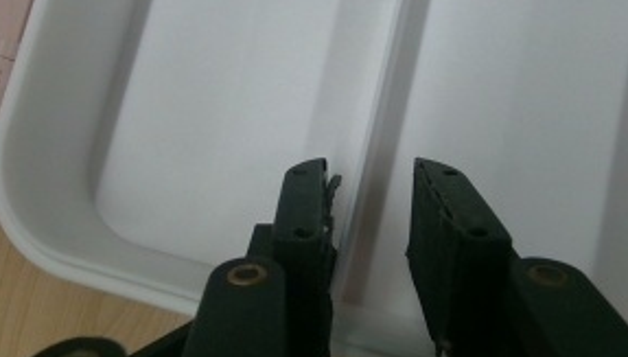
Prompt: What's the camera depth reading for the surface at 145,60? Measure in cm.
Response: Approximately 12.8 centimetres.

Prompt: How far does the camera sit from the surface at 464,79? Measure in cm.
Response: Approximately 11.5 centimetres.

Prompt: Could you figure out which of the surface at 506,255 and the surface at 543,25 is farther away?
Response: The surface at 543,25.

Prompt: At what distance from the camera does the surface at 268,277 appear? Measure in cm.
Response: Approximately 6.7 centimetres.

